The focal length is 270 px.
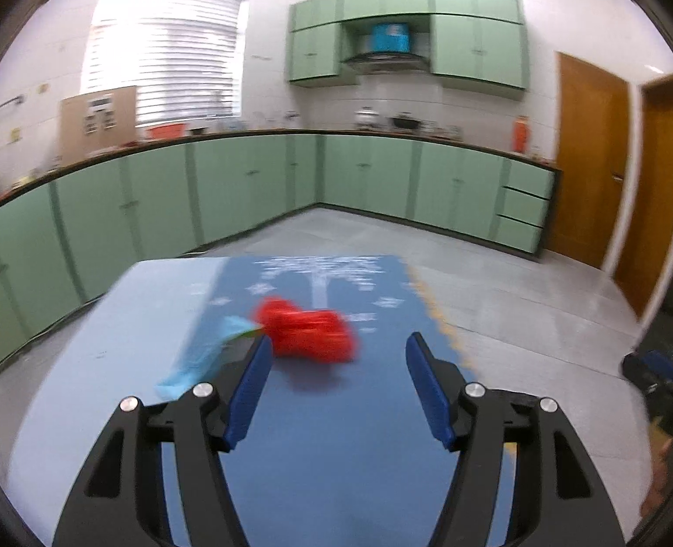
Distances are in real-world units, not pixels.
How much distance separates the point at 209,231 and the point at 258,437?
172.0 cm

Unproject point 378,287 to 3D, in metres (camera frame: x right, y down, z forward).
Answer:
(0.064, 0.021, 0.406)

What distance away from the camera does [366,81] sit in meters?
2.342

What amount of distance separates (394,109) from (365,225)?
133.7 cm

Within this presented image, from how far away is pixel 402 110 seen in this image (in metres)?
2.296

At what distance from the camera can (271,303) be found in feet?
0.859

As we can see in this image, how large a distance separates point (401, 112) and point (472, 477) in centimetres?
289.1

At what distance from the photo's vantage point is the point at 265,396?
0.228 meters

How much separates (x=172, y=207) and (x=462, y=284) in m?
1.765

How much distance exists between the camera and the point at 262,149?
5.928 ft

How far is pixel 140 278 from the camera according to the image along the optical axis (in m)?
0.396

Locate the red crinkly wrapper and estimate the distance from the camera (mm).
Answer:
(309,333), 235 mm

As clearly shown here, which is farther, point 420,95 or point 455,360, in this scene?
point 420,95

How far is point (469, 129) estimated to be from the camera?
2040 millimetres

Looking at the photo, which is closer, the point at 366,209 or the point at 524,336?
the point at 524,336

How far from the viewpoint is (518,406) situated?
6.5 cm

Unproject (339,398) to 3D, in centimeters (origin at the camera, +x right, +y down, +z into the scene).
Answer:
(0.2, 11.7, 23.3)

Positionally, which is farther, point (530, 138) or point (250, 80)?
point (250, 80)
